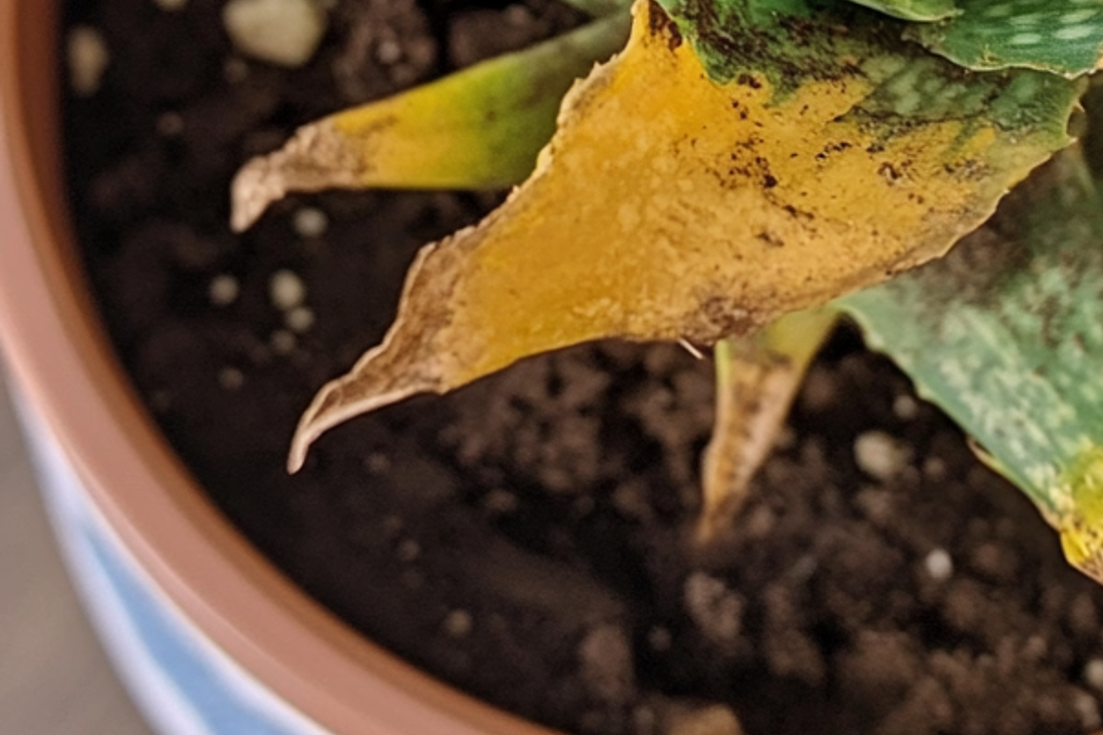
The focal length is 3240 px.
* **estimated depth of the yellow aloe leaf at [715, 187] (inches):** 10.2
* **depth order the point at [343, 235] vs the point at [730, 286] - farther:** point at [343, 235]
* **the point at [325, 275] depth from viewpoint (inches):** 14.5
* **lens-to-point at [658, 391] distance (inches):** 14.0
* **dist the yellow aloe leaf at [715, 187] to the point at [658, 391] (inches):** 4.1
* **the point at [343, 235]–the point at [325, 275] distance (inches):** 0.2
